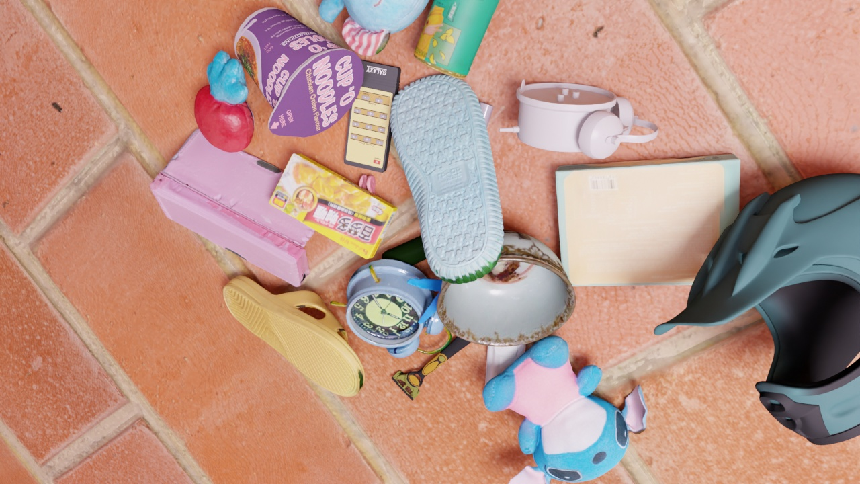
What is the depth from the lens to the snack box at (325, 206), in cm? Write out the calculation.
Edge pixels: (280, 176), (384, 235)
Physical size across the view ≈ 15.3 cm
Size in pixels = √((384 − 280)² + (235 − 176)²) = 120 px
Focal length ≈ 620 px
Depth = focal length × physical size / size in pixels = 620 × 15.3 / 120 = 79.0 cm
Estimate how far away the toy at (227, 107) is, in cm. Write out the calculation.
Edge pixels: (219, 51), (239, 151)
Physical size across the view ≈ 13.3 cm
Size in pixels = √((239 − 219)² + (151 − 51)²) = 102 px
Depth = focal length × physical size / size in pixels = 620 × 13.3 / 102 = 80.8 cm
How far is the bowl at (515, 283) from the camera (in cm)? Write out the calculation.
Edge pixels: (454, 335), (553, 252)
Physical size across the view ≈ 15.5 cm
Size in pixels = √((553 − 454)² + (335 − 252)²) = 129 px
Depth = focal length × physical size / size in pixels = 620 × 15.5 / 129 = 74.5 cm
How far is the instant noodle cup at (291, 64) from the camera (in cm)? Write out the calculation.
Edge pixels: (237, 59), (360, 59)
Physical size across the view ≈ 14.7 cm
Size in pixels = 360 − 237 = 123 px
Depth = focal length × physical size / size in pixels = 620 × 14.7 / 123 = 74.1 cm
